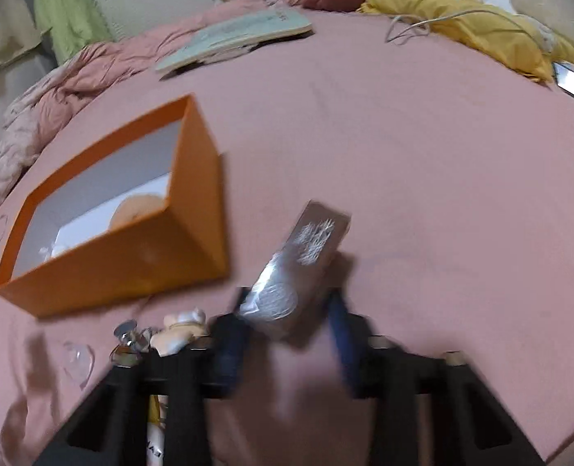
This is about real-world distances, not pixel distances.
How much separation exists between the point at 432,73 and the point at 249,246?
0.32m

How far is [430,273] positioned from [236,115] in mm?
245

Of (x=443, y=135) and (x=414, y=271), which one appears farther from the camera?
(x=443, y=135)

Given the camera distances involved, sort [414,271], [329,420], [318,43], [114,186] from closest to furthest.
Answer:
[329,420], [414,271], [114,186], [318,43]

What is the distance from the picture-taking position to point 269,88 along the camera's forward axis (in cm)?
28.2

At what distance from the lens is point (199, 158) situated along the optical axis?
0.500 feet

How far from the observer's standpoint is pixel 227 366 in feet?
0.23

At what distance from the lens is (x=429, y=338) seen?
100 millimetres

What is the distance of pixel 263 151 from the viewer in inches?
8.02

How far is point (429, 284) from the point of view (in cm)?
11.5

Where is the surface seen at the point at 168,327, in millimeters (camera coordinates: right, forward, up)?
(-64, 118, -51)

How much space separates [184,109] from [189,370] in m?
0.19

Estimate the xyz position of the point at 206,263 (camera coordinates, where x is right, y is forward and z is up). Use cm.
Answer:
(-4.4, 13.2, -1.7)

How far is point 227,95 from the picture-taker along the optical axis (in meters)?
0.30

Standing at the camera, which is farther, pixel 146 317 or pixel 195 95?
pixel 195 95

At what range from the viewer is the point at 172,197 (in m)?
0.10

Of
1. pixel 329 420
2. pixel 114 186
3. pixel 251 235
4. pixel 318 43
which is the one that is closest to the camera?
pixel 329 420

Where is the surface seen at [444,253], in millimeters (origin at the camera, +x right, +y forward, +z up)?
(89, 122, -11)

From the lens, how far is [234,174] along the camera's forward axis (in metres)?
0.20

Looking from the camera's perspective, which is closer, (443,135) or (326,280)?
(326,280)

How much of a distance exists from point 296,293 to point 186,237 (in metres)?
0.06

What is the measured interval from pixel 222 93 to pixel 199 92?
60 millimetres

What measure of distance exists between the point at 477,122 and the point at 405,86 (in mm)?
96
